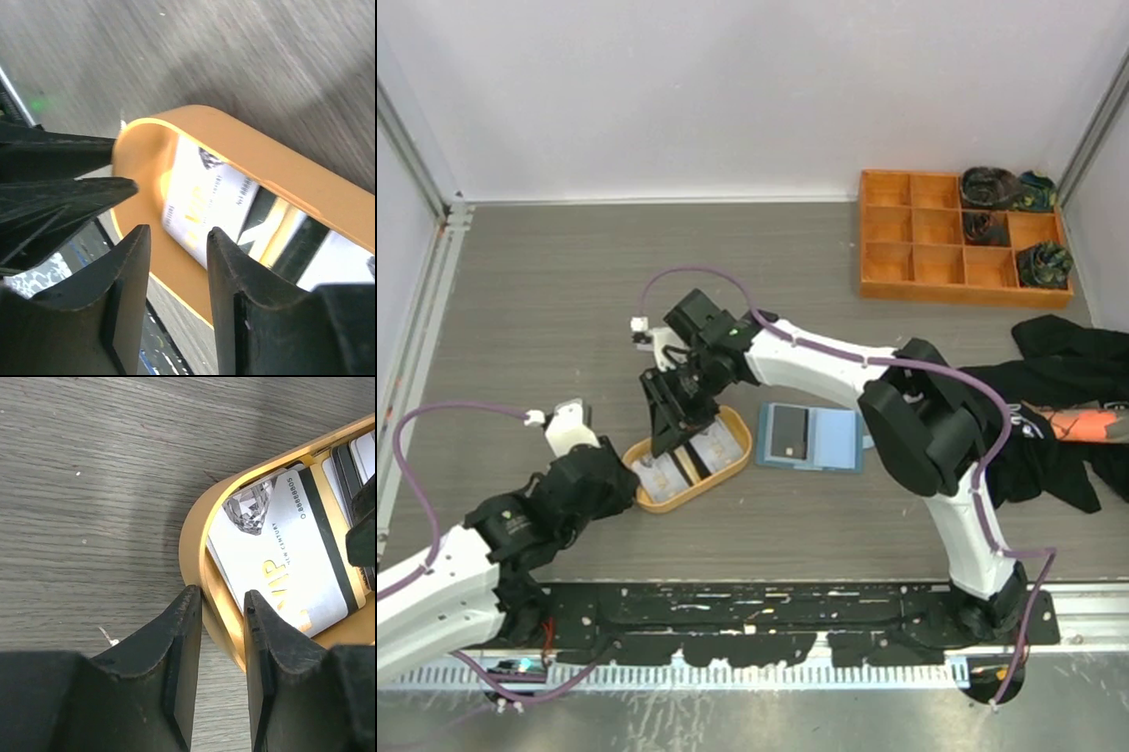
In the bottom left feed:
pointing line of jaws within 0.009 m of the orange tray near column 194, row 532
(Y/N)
N
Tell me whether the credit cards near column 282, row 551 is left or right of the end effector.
right
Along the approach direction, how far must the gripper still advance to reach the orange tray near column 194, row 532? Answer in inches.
The orange tray near column 194, row 532: 0.9 in.
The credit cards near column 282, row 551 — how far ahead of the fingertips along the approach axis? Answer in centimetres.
Looks like 3.8 cm.
